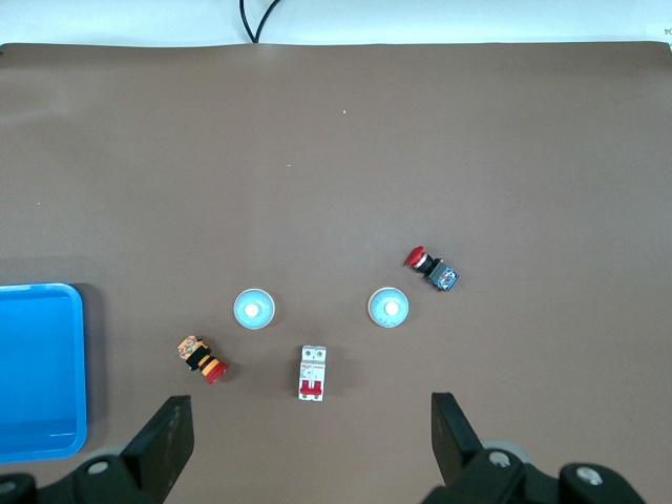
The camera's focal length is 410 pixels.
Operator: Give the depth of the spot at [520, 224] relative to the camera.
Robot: 0.668 metres
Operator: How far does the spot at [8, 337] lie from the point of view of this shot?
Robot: 0.631 metres
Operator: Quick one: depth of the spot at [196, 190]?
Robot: 0.654 metres
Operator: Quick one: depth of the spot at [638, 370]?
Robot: 0.663 metres
